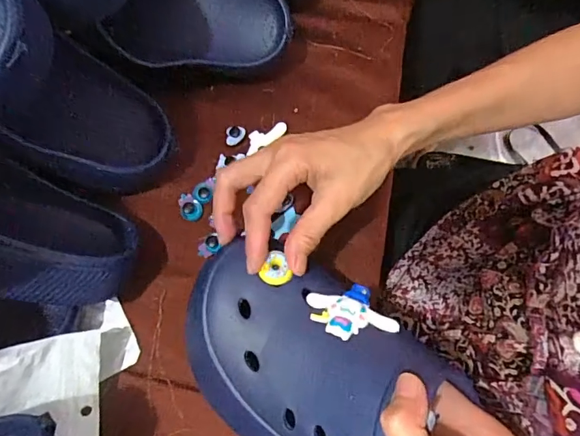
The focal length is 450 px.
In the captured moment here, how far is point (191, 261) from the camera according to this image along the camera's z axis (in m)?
0.39

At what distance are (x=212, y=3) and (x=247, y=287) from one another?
0.886 feet

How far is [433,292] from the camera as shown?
18.08 inches

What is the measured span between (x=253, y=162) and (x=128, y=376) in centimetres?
20.2

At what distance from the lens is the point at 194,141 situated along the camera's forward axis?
0.44 m

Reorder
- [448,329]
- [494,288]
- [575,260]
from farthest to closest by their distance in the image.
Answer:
[448,329] > [494,288] > [575,260]

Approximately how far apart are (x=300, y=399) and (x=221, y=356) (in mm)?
59

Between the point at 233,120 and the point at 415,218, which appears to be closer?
the point at 233,120

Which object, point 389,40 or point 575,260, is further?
point 389,40

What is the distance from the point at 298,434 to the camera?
0.917 ft

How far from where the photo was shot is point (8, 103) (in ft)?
1.14

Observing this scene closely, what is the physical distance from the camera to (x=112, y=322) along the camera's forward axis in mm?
381

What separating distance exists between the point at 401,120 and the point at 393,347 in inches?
6.20

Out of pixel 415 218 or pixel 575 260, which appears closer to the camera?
pixel 575 260

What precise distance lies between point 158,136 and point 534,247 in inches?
13.39

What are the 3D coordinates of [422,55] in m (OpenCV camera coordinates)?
(0.183, -0.224, 0.625)

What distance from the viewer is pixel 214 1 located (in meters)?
0.41

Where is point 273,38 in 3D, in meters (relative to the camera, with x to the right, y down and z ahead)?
(-0.016, -0.168, 0.425)

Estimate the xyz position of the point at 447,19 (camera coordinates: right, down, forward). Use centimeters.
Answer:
(20.6, -25.9, 59.2)

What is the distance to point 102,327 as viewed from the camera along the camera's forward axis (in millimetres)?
379

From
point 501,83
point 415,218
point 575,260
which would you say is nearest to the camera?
point 575,260

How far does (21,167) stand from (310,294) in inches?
9.57

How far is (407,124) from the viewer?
0.32m
